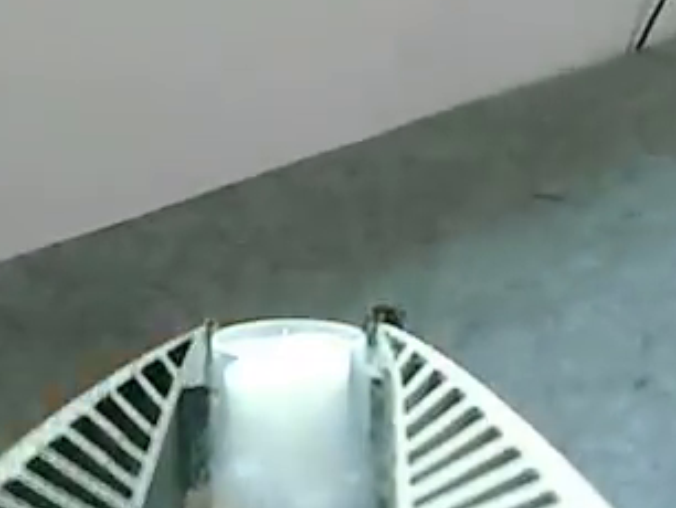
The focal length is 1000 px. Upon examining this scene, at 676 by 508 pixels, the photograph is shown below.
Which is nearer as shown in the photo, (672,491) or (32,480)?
(32,480)

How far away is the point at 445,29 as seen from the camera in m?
0.592

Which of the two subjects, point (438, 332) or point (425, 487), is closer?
point (425, 487)

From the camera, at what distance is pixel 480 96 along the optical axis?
648mm

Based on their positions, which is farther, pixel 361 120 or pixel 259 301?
pixel 361 120

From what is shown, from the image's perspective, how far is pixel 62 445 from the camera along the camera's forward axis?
0.362ft

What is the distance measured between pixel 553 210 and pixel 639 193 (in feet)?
0.182

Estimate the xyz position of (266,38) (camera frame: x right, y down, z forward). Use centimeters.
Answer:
(-3.8, -11.3, 51.8)

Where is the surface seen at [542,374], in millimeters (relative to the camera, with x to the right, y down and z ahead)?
(95, 56, 480)

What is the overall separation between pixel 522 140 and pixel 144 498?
53.8 centimetres

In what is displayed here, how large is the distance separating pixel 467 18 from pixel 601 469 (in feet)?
0.921

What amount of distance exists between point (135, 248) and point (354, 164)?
0.472 feet

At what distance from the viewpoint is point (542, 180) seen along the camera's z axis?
1.938 feet

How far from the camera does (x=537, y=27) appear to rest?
640 mm

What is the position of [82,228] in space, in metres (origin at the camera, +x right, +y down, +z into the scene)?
(-0.136, -0.013, 0.525)

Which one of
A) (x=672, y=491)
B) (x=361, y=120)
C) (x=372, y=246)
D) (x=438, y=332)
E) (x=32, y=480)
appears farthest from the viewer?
(x=361, y=120)

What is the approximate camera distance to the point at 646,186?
0.592 m

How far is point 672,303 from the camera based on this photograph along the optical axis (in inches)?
20.53

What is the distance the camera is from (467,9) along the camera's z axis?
0.593 metres

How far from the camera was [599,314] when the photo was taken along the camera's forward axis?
511 millimetres

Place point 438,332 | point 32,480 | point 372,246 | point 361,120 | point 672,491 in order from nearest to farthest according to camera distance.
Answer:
point 32,480
point 672,491
point 438,332
point 372,246
point 361,120

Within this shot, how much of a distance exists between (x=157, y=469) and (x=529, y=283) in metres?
0.428

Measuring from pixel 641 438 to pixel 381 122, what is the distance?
0.246 m
